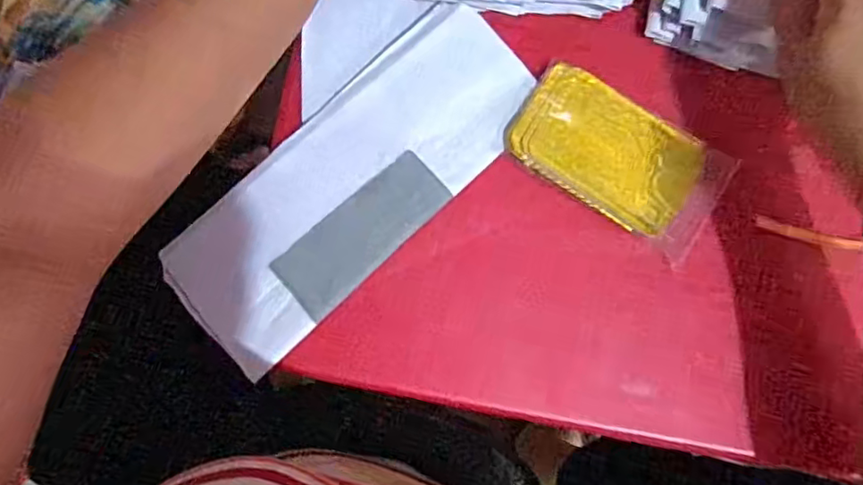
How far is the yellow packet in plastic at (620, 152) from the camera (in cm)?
34.5
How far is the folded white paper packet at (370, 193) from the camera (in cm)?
34.1
